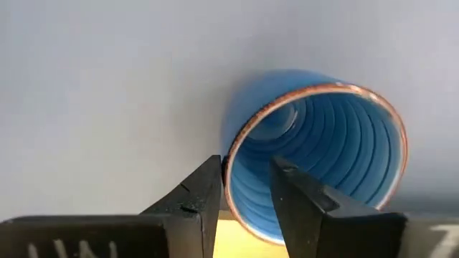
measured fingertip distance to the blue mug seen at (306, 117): 9 cm
